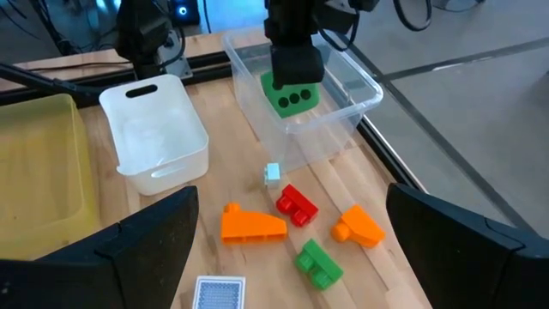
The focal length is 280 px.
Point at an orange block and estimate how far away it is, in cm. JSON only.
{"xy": [357, 227], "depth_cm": 42.0}
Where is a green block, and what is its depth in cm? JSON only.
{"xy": [315, 263], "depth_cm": 39.0}
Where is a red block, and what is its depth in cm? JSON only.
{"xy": [294, 205], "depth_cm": 44.1}
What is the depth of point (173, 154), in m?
0.508
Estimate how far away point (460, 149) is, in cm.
174.0
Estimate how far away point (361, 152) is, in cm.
54.6
